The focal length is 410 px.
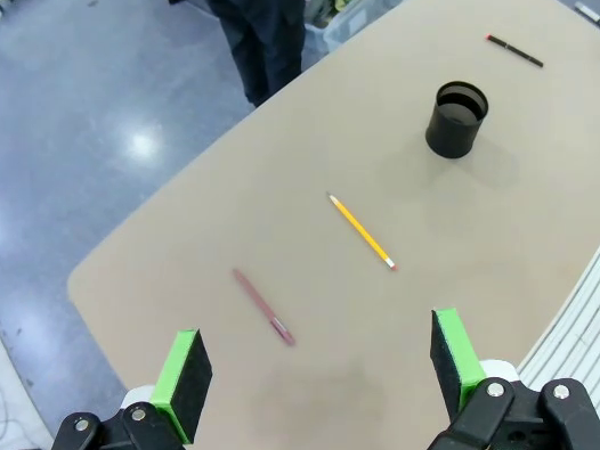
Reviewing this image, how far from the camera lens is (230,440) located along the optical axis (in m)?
0.524

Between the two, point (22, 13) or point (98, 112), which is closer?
point (98, 112)

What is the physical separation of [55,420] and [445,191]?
1799mm

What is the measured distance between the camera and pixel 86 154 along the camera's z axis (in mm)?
1919

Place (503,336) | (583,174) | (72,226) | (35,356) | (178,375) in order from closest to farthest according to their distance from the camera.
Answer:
(178,375), (503,336), (583,174), (35,356), (72,226)

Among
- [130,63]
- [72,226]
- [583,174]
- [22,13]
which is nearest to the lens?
[583,174]

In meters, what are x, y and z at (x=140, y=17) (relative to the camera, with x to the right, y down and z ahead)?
(-1.020, -1.308, 2.261)

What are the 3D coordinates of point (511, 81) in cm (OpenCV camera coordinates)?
(40.4, -27.5, 68.7)

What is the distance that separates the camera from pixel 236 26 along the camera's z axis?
1.295 metres

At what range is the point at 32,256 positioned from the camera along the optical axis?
1755mm

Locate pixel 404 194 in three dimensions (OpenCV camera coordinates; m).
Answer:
(0.163, -0.048, 0.630)

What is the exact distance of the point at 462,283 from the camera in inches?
22.39

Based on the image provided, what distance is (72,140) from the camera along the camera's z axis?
196.8 centimetres

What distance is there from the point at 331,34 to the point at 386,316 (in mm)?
1581

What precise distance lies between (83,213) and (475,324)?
71.09 inches

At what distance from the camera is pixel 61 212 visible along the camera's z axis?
5.970 ft

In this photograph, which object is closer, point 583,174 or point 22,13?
point 583,174

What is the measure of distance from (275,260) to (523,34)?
0.697 meters

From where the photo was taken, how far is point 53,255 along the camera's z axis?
1.740 meters

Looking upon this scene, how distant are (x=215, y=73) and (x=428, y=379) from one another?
185.9 cm

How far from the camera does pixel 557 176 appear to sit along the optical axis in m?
0.608

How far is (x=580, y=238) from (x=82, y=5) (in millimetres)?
3233

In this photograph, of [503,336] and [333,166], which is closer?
[503,336]
